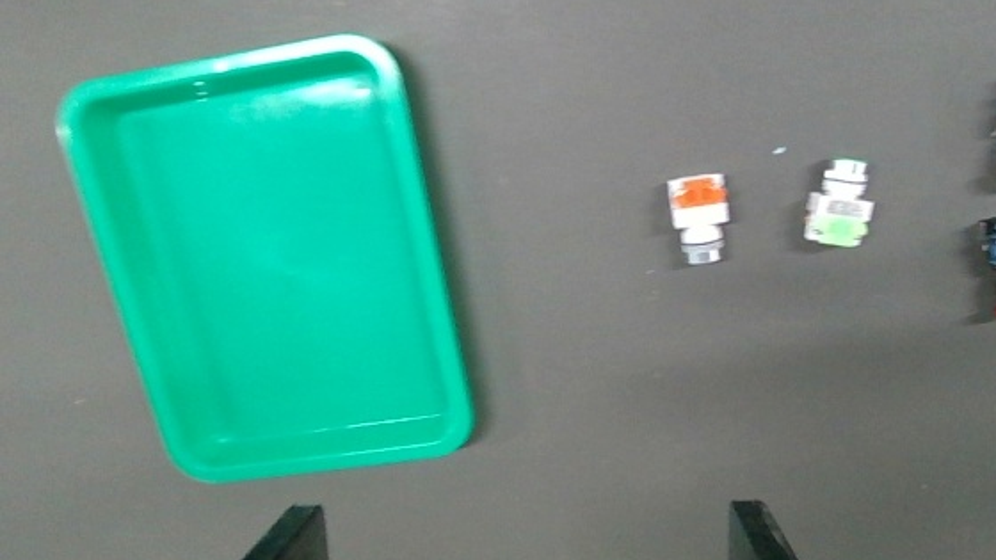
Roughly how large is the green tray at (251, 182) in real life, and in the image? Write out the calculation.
Actual size ≈ 33.0 cm
Edge pixels: (219, 57), (307, 470)
Apparent size = √((307 − 219)² + (470 − 57)²) = 422 px
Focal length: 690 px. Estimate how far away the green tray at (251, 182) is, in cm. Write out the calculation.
Distance from the camera = focal length × actual size ÷ apparent size = 690 × 33.0 ÷ 422 = 54.0 cm
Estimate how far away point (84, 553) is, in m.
0.639
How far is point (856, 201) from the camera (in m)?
0.487
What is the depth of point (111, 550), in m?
0.636
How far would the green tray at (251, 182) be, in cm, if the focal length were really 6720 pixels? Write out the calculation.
Distance from the camera = focal length × actual size ÷ apparent size = 6720 × 33.0 ÷ 422 = 525.5 cm
